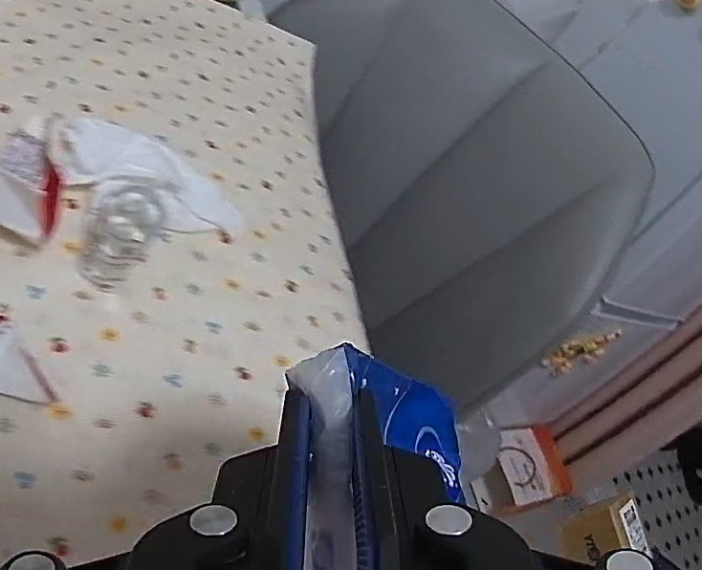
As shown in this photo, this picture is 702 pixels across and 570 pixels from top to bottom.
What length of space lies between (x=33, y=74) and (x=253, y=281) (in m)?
0.20

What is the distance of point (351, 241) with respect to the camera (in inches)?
27.12

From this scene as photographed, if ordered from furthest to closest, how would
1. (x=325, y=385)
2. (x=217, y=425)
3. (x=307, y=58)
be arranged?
(x=307, y=58), (x=217, y=425), (x=325, y=385)

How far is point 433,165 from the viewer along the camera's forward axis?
0.64 metres

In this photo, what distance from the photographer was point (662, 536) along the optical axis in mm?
1729

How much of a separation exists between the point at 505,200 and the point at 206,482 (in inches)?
17.90

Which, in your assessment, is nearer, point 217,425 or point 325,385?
point 325,385

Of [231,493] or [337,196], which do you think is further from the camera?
[337,196]

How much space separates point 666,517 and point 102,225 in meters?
2.21

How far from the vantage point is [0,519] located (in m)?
0.17

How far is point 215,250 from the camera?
322mm

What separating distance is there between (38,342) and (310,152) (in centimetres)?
28.3

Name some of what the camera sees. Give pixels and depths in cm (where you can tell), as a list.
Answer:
- small clear cup [120, 241]
- blue tissue packet [406, 412]: 13.6 cm

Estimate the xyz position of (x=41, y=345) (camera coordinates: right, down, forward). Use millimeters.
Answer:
(-130, 27, 222)

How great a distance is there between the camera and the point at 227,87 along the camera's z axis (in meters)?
0.44

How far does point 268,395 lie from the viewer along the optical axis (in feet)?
0.92

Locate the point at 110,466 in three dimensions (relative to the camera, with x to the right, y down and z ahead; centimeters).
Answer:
(-9.3, 7.2, 21.0)

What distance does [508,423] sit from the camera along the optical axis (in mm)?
1414
